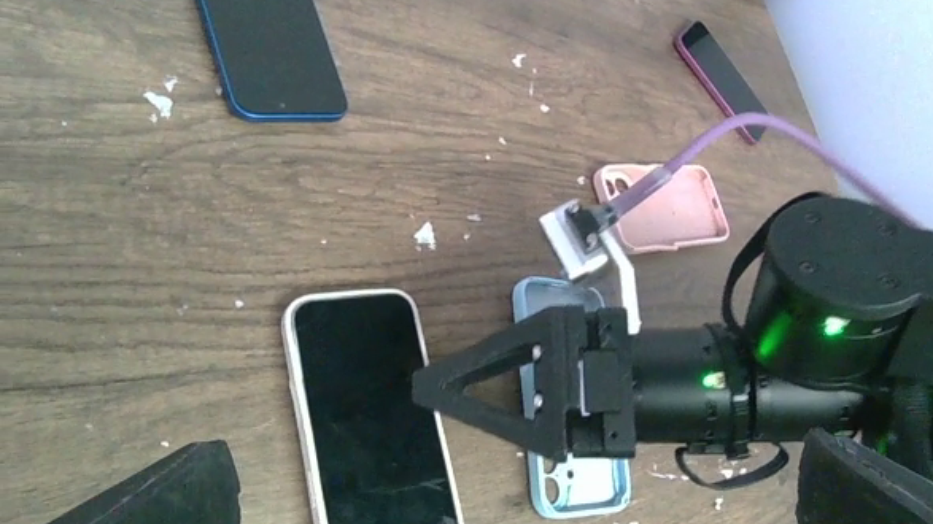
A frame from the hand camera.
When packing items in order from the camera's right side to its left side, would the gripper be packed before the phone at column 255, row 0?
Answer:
yes
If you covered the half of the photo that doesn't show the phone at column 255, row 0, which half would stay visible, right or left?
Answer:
left
